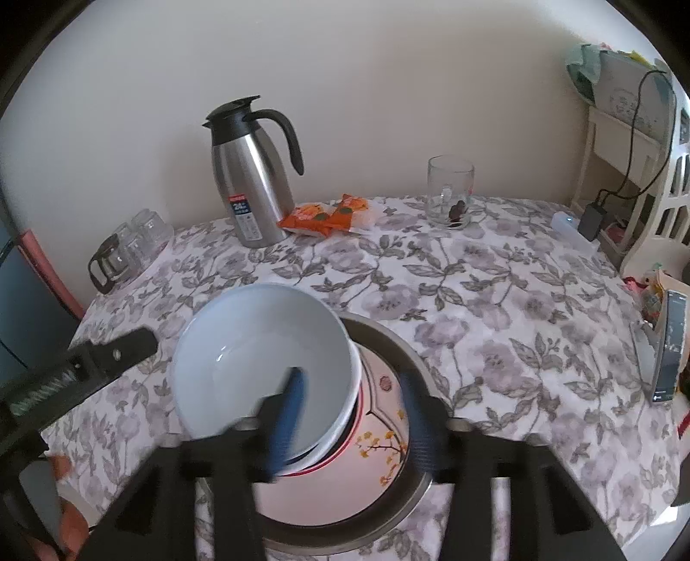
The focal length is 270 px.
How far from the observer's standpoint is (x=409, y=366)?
22.6 centimetres

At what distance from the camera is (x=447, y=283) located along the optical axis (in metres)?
0.35

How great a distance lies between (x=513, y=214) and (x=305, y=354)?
20.25 inches

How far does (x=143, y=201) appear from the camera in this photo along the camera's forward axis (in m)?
0.56

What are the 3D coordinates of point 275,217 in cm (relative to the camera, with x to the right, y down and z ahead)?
(-13.3, -15.5, 44.5)

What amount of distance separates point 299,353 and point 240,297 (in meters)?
0.06

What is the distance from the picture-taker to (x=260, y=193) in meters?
0.40

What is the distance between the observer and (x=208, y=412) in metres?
0.14

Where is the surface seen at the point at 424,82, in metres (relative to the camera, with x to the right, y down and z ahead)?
(0.146, -0.432, 0.365)

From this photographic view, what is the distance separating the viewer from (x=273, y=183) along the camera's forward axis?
0.41 meters

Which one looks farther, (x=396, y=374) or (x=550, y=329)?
(x=550, y=329)

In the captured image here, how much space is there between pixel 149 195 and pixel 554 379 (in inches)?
37.60

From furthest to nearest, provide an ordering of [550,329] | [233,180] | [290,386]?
[233,180] > [550,329] > [290,386]

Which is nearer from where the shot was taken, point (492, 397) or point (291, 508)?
point (291, 508)

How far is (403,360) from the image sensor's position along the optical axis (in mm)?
231

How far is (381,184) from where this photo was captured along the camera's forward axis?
0.54 m

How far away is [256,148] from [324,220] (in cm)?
17.5
